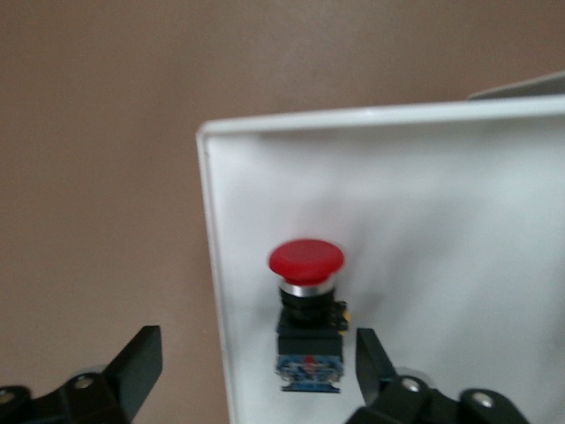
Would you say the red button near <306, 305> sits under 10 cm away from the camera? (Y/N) N.
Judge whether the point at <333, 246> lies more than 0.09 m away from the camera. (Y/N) Y.
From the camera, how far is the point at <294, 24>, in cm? 29.4
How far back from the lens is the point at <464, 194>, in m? 0.178
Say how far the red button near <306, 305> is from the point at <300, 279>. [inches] 0.6
